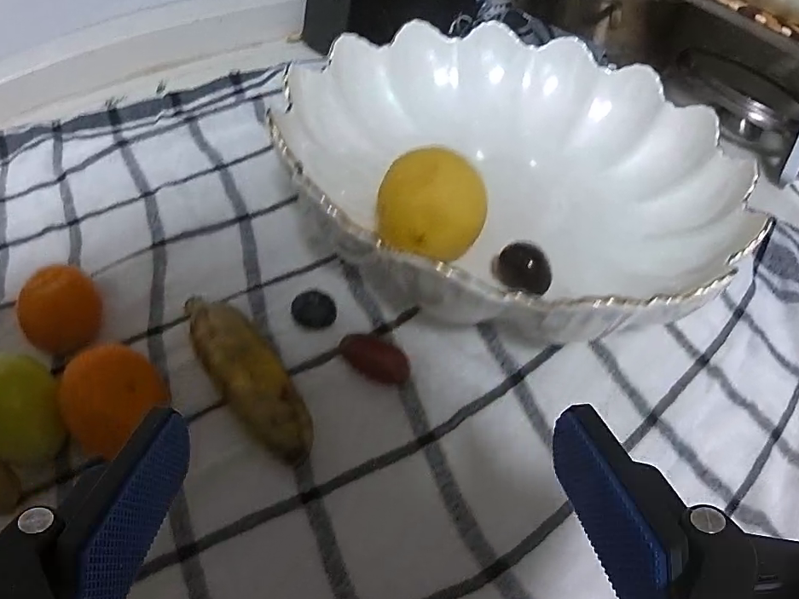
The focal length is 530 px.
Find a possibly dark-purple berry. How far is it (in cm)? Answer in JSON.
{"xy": [314, 311], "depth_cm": 24.4}
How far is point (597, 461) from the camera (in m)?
0.086
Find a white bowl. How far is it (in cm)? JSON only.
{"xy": [619, 157], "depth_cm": 33.8}
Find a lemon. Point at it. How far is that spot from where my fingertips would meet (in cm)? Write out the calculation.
Where the fingertips would meet: at (374, 410), depth: about 12.9 cm
Lemon: at (431, 202), depth: about 23.6 cm
Forward = object depth - fingertip depth = 23.6 - 12.9 = 10.7 cm
Right of the fingertips: about 2.7 cm
Down from the fingertips: about -6.5 cm
Straight-line distance = sqrt(forward^2 + right^2 + down^2) = sqrt(10.7^2 + 2.7^2 + (-6.5)^2) = 12.8 cm
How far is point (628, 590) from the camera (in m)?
0.068
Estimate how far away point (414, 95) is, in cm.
36.4
